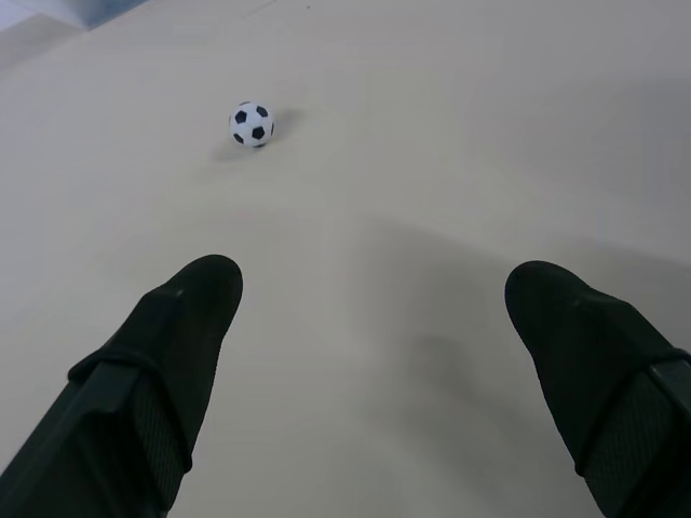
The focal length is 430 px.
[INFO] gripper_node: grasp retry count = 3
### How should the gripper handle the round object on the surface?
It should close both fingers gently around opposite sides of the ball, as it may roll away if it is nudged.

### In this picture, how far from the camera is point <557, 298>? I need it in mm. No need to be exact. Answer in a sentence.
The camera sees point <557, 298> at a depth of 83 mm.

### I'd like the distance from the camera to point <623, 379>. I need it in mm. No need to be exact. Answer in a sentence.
The camera's distance to point <623, 379> comes out to 64 mm.

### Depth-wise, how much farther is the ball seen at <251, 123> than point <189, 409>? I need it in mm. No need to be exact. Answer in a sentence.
The difference in camera distance, the ball seen at <251, 123> minus point <189, 409>, is 173 mm.

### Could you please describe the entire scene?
Two dark gripper fingers extend into view from the lower left and lower right corners, with an open gap between them. Beyond them, a small ball with a black and white football pattern rests on a plain, pale surface marked by soft shadows. Part of a pale bluish object is visible at the upper left edge.

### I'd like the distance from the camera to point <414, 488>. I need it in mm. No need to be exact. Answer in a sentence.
Measured from the camera, point <414, 488> is 95 mm away.

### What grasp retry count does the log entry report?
3 retries

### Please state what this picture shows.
The picture shows a small black and white ball, patterned like a football, on a pale surface in front of two dark gripper fingers.

